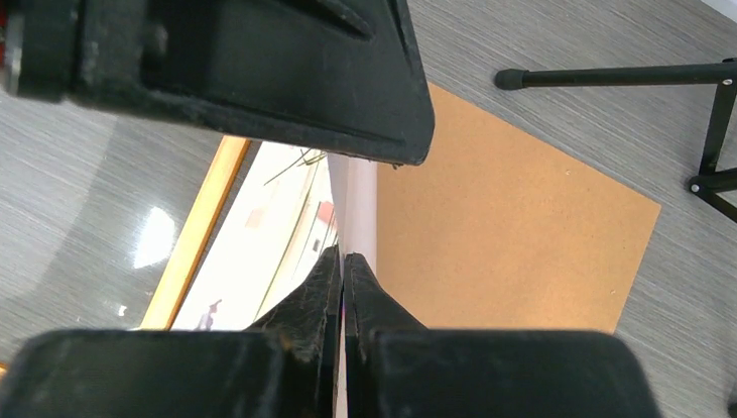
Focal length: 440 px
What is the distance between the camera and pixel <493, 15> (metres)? Around 0.404 m.
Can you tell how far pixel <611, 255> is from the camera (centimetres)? Around 39.6 cm.
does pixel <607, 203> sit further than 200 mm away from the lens Yep.
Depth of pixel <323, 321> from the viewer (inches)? Around 3.4 in.
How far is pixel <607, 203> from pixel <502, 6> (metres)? Around 0.204 m.
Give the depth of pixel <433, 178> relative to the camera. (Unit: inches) Around 14.9 in.
